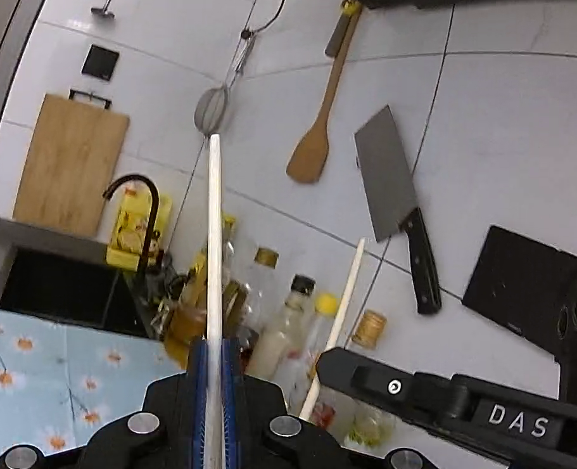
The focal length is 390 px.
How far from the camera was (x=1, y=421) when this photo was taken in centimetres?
32.3

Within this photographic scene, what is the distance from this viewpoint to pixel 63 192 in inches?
37.48

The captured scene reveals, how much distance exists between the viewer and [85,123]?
3.078 ft

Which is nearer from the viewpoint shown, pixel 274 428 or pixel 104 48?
pixel 274 428

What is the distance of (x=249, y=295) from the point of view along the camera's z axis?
590mm

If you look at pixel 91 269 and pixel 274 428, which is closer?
pixel 274 428

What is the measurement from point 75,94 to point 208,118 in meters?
0.382

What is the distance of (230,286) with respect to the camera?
579 millimetres

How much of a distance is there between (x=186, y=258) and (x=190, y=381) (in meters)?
0.966

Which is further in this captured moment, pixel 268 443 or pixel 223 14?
pixel 223 14

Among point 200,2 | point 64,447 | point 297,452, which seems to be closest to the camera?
point 297,452

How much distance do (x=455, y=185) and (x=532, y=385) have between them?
0.239 meters

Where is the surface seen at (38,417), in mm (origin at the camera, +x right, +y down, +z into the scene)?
(-295, 224, 365)

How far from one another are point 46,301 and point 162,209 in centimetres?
42.8

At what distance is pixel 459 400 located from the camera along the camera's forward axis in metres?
0.113

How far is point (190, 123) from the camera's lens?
1112mm

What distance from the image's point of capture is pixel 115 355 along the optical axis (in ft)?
1.949

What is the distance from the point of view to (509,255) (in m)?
0.354

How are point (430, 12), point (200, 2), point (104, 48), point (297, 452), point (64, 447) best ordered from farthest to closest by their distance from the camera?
point (200, 2), point (104, 48), point (430, 12), point (64, 447), point (297, 452)

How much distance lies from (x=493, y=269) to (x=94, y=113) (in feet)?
3.302

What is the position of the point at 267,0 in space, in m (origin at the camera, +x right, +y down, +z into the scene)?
(-0.034, -0.699, 1.026)

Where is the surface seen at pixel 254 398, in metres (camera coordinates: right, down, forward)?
(-0.007, 0.040, 0.090)

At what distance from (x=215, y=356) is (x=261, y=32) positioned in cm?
106.8
